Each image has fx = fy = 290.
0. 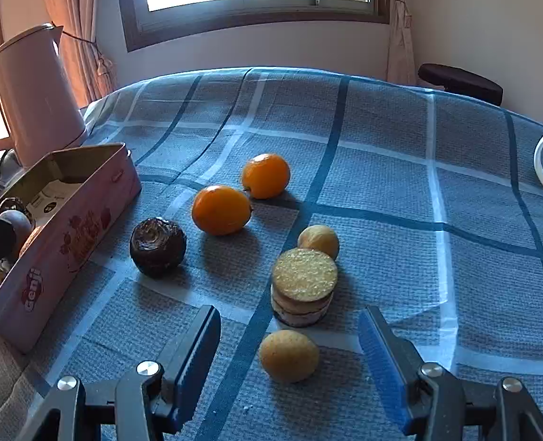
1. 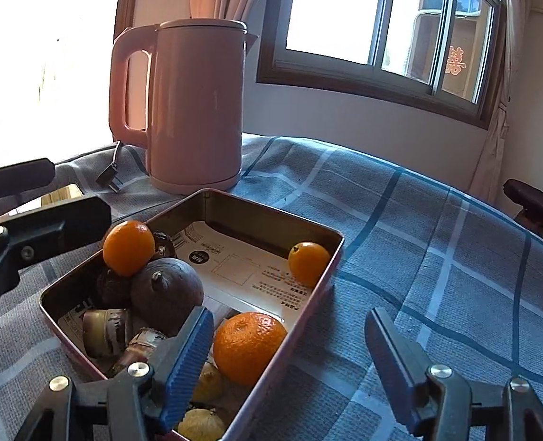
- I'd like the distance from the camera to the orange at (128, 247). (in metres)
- Relative to the camera, the orange at (128, 247) sits at a depth of 0.180 m.
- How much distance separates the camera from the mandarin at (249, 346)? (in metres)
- The mandarin at (249, 346) has a depth from the camera of 0.150 m.
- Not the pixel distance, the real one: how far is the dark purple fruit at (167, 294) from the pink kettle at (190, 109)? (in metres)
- As the crow flies, the dark purple fruit at (167, 294) to the pink kettle at (190, 109) is 0.252 m.
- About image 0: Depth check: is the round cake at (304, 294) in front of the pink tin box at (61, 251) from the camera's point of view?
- yep
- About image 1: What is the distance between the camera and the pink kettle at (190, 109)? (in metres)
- From where the picture was taken, the pink kettle at (190, 109) is about 0.337 m away.
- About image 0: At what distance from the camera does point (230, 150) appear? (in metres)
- Point (230, 150) is at a depth of 0.298 m.
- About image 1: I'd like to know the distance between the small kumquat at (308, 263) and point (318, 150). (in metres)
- The estimated distance from point (318, 150) to the small kumquat at (308, 263) is 0.244 m.
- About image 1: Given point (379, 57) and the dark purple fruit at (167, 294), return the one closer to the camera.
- Of point (379, 57) and the dark purple fruit at (167, 294), the lower depth value goes to the dark purple fruit at (167, 294).
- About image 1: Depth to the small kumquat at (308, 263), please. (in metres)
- The depth of the small kumquat at (308, 263) is 0.230 m.
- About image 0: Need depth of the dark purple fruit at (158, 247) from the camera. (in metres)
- The camera depth at the dark purple fruit at (158, 247) is 0.175 m.
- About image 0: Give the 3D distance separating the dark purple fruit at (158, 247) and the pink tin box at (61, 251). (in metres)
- As the crow flies, the dark purple fruit at (158, 247) to the pink tin box at (61, 251) is 0.085 m.
